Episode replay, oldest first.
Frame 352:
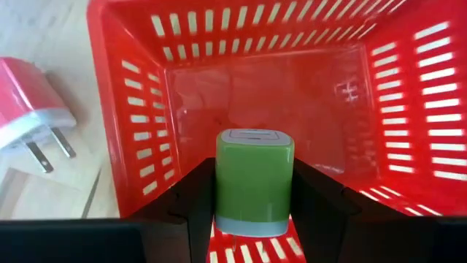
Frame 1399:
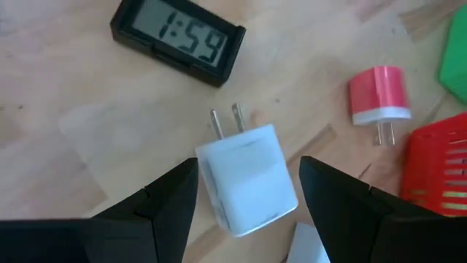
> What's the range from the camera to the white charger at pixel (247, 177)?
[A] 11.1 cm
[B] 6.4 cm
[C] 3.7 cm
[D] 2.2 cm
[A] 11.1 cm
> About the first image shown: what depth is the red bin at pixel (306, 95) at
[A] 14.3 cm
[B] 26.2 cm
[A] 14.3 cm
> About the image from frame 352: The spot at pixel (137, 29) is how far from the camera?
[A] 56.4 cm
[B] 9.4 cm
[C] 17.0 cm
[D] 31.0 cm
[B] 9.4 cm
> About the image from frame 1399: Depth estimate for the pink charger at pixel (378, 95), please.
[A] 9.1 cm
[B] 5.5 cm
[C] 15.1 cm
[C] 15.1 cm
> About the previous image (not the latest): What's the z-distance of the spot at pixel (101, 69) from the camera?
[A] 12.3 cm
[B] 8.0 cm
[B] 8.0 cm
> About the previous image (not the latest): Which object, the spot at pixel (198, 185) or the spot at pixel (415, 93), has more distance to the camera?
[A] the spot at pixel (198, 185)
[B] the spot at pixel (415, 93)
[B] the spot at pixel (415, 93)
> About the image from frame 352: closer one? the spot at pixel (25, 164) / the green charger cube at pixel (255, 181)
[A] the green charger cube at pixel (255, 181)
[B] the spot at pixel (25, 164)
[A] the green charger cube at pixel (255, 181)
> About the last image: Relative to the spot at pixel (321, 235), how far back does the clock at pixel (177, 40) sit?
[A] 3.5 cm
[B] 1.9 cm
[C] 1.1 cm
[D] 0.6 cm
[A] 3.5 cm
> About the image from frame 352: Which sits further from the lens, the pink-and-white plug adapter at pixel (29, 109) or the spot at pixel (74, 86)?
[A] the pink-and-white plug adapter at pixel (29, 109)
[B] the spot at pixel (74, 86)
[B] the spot at pixel (74, 86)
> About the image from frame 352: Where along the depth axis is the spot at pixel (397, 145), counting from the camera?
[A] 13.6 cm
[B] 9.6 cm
[A] 13.6 cm
